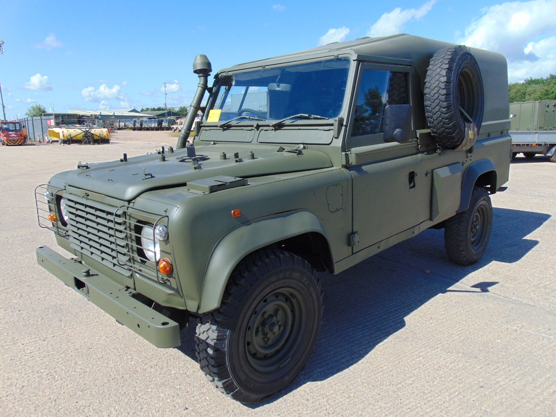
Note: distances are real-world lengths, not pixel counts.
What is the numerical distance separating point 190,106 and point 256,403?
10.1 ft

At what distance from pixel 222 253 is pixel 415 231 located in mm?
2317

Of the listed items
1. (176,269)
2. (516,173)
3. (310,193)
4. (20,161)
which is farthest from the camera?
(20,161)

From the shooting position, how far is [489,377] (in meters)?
2.87

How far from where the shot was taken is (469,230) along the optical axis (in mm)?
4699

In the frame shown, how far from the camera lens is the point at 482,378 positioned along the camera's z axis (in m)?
2.86

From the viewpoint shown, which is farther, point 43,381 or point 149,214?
point 43,381

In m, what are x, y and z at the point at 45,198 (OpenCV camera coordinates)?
(-2.02, -0.09, 3.67)

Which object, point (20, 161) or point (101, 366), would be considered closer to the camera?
point (101, 366)

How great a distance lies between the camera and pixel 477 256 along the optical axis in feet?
16.4

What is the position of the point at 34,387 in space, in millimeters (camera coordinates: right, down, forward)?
(-1637, 1200, 2830)

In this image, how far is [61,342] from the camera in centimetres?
338

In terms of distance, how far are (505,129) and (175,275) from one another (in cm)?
485

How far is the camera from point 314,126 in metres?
3.37

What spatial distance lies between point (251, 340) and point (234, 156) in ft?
4.47

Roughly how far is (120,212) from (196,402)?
1.29 meters

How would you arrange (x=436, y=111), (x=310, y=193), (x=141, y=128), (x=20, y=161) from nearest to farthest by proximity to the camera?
1. (x=310, y=193)
2. (x=436, y=111)
3. (x=20, y=161)
4. (x=141, y=128)

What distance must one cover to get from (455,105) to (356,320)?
2.10 m

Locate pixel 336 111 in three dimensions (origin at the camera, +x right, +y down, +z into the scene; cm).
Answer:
(46, -76, 331)

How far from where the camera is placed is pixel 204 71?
437cm

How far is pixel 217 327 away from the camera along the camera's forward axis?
240 cm

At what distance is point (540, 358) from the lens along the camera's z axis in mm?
3078
